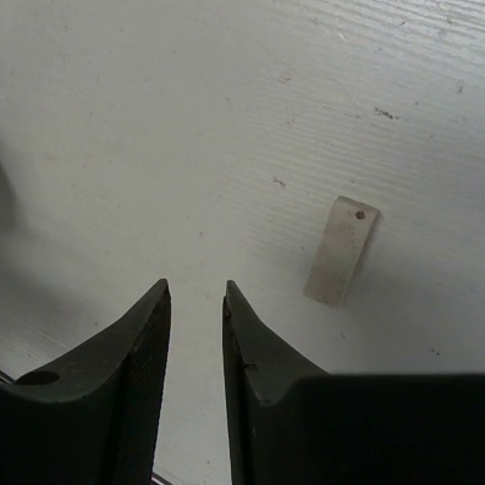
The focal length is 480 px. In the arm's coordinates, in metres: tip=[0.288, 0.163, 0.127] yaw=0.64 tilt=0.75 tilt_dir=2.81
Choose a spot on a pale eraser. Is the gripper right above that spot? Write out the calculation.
Pale eraser: at (351, 222)
Where the gripper would land: (308, 214)
Error right in the picture ≈ 0.024 m
Error up in the picture ≈ 0.001 m
Picture right, in the arm's axes = (cos(yaw), sin(yaw)) = (cos(0.64), sin(0.64)) = (0.802, 0.597)
Picture up, in the arm's axes = (-sin(yaw), cos(yaw)) = (-0.597, 0.802)
Move = error right * picture right + error up * picture up = 0.024 * (0.802, 0.597) + 0.001 * (-0.597, 0.802) = (0.019, 0.015) m
New position = tip + move = (0.288, 0.163) + (0.019, 0.015) = (0.307, 0.178) m
Distance to move = sqrt(0.019^2 + 0.015^2) = 0.024 m
Lined up (within 0.02 m)? 0.024 >= 0.02, so no
